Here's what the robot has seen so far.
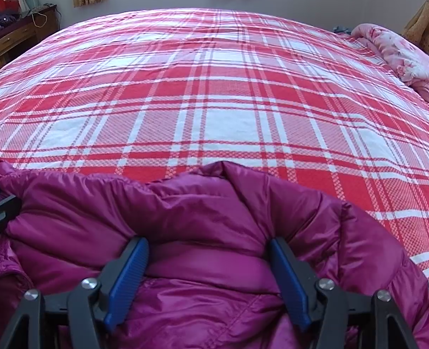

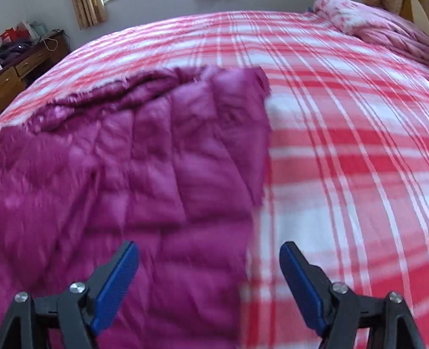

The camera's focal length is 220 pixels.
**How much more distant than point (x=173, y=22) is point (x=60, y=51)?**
78.9 cm

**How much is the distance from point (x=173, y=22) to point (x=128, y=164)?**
94.9 cm

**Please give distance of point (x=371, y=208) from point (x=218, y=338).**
15.2 cm

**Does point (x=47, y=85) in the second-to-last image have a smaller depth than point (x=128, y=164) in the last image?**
No

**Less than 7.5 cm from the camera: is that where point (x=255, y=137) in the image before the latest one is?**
No

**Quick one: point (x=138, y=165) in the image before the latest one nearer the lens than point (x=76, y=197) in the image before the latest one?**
No

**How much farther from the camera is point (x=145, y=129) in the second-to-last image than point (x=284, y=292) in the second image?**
5.6 cm

